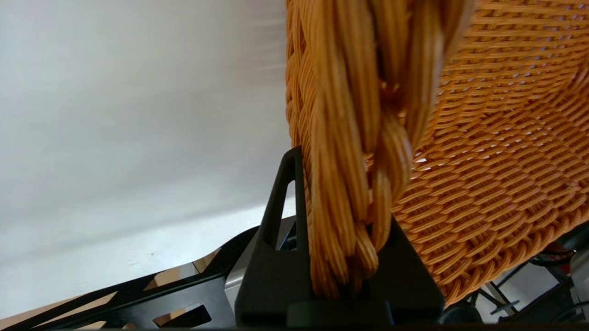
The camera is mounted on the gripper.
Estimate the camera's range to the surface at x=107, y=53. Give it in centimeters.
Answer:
Around 12 cm.
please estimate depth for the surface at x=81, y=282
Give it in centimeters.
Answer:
Approximately 21 cm.
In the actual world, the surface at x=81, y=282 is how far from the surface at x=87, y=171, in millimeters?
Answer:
Looks like 108 mm.
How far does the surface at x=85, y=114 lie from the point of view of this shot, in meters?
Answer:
About 0.14 m from the camera.
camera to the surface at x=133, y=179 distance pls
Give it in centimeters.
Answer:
About 17 cm.
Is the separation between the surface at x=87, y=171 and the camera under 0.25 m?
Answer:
yep
